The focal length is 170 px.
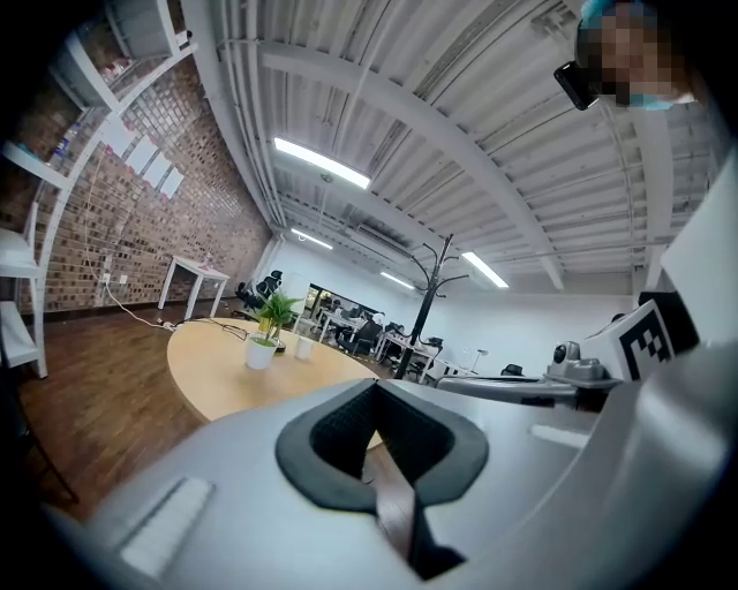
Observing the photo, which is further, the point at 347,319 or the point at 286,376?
the point at 347,319

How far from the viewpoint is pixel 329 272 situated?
5012mm

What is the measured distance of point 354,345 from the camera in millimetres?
3037

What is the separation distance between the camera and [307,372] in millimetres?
682

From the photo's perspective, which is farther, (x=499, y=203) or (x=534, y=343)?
(x=534, y=343)

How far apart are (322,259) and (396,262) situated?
215.0cm

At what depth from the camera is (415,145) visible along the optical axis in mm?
1614

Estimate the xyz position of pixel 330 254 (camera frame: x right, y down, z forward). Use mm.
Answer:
(-1287, -1219, 5046)

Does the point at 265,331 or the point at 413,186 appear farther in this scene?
the point at 413,186

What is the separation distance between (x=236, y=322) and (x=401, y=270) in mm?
4642

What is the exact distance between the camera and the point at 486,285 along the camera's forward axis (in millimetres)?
3782

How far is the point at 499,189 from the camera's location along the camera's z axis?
1444mm

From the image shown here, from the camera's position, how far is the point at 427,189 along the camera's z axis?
2237 mm

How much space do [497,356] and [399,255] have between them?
123.49 inches

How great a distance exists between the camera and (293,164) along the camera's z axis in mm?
2224

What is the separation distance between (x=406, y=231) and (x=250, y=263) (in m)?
4.434

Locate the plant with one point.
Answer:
(271,334)

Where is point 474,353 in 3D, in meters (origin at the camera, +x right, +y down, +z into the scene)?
(2.359, 1.367, 3.682)
